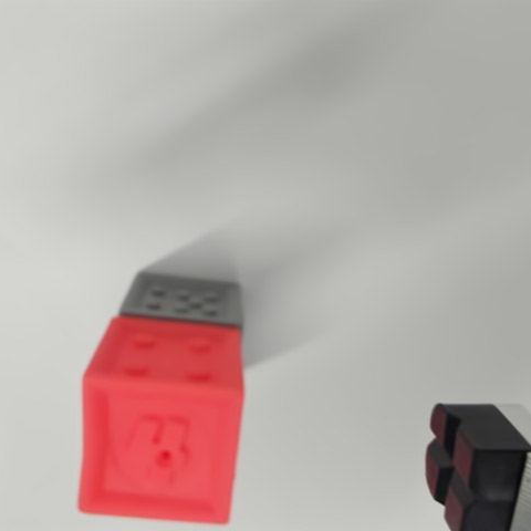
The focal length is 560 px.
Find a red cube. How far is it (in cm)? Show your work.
Location: (162, 386)
Edges: (84, 412), (239, 425)
Size in pixels = sqrt((239 - 84)**2 + (425 - 412)**2) = 156 px
Physical size ~ 5.2 cm
Depth = focal length * physical size / size in pixels = 560 * 5.2 / 156 = 18.7 cm
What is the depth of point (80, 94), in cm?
26.2
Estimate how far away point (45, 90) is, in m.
0.26
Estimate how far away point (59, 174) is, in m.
0.27
